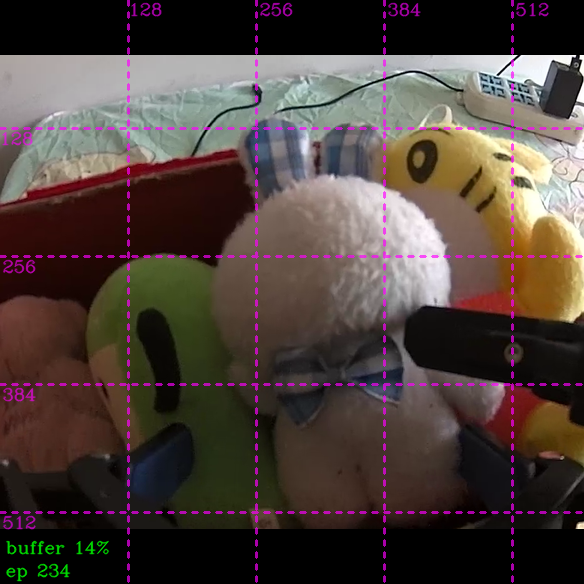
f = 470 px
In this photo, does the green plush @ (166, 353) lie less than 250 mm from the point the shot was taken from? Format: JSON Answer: {"answer": true}
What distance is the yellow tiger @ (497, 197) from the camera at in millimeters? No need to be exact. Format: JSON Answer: {"answer_mm": 163}
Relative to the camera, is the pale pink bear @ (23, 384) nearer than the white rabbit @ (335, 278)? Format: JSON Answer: {"answer": false}
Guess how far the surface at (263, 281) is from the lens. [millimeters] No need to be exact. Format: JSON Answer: {"answer_mm": 132}
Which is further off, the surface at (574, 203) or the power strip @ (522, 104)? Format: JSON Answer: {"answer": "power strip @ (522, 104)"}
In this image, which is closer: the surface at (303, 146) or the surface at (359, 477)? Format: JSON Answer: {"answer": "surface at (359, 477)"}
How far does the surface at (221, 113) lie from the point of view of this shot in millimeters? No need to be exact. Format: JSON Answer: {"answer_mm": 498}
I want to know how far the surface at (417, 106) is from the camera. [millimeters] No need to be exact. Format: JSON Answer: {"answer_mm": 541}
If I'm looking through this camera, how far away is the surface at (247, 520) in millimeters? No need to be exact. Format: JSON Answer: {"answer_mm": 151}
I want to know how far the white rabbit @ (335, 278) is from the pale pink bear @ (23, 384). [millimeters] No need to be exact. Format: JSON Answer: {"answer_mm": 156}
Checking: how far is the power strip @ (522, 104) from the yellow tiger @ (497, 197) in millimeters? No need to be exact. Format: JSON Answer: {"answer_mm": 452}
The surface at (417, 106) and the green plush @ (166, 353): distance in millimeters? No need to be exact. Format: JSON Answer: {"answer_mm": 511}
